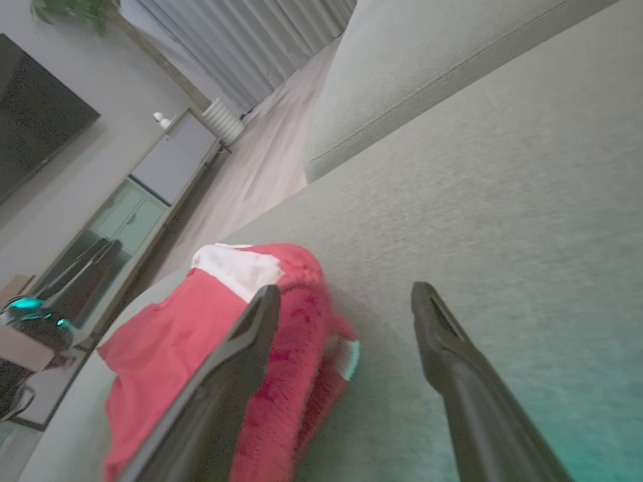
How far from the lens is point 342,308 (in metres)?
0.172

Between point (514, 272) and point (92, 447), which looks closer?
point (514, 272)

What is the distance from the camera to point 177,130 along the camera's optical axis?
2.697 metres

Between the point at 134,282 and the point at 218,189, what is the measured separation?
0.864 meters

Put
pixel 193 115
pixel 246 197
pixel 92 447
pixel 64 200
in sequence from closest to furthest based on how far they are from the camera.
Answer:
1. pixel 92 447
2. pixel 246 197
3. pixel 64 200
4. pixel 193 115

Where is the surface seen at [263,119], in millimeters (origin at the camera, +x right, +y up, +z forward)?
(-515, 1086, 3083)

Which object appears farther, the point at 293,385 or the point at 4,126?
the point at 4,126

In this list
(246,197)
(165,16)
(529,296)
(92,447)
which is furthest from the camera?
(165,16)

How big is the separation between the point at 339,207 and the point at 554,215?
152 mm

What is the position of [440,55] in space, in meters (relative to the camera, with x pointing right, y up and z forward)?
(0.144, 0.225, 0.407)

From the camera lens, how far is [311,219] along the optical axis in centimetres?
27.3

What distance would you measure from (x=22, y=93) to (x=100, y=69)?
688 millimetres

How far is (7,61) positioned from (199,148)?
124.3cm

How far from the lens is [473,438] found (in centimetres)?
5.8

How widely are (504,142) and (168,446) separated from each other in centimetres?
19.4

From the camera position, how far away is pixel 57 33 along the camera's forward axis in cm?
254.6

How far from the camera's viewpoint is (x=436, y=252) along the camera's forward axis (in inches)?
6.10

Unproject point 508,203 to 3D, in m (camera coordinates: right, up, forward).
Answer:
(0.084, 0.017, 0.146)

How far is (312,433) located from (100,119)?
3089 mm

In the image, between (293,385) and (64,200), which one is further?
(64,200)

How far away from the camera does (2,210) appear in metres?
1.932

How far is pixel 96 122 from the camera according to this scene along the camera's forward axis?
2.530 m

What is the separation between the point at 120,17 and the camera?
282.2cm
